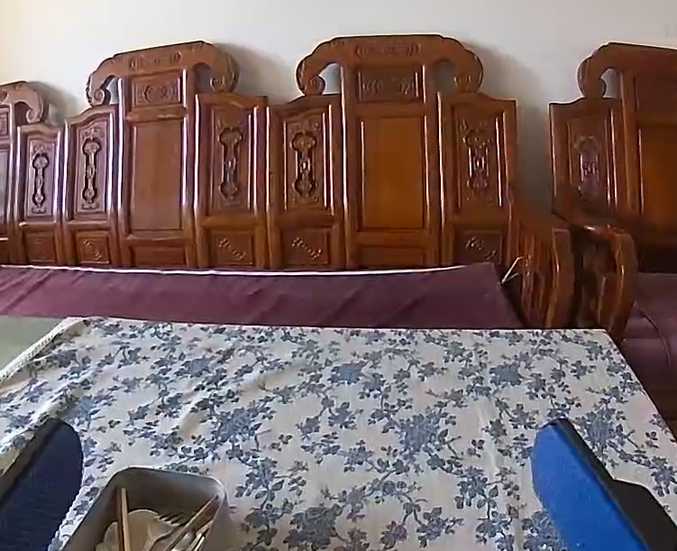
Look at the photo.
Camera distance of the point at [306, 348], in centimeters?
86.6 cm

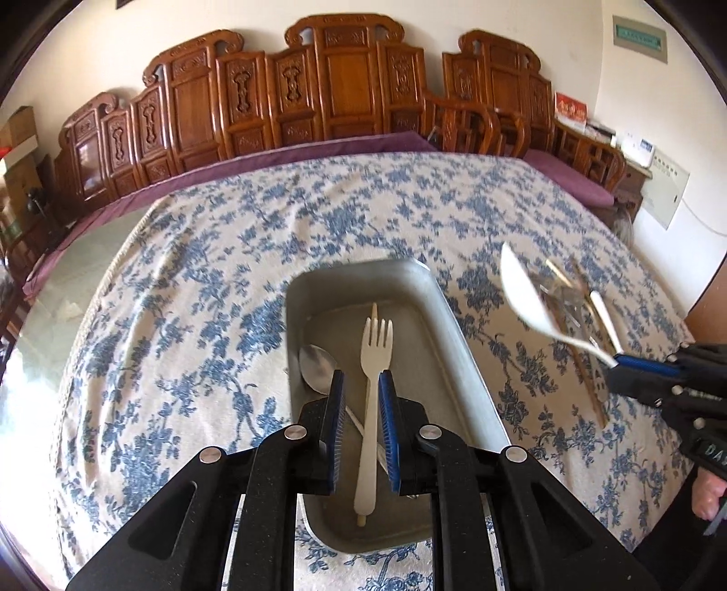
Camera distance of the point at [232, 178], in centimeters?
52.6 cm

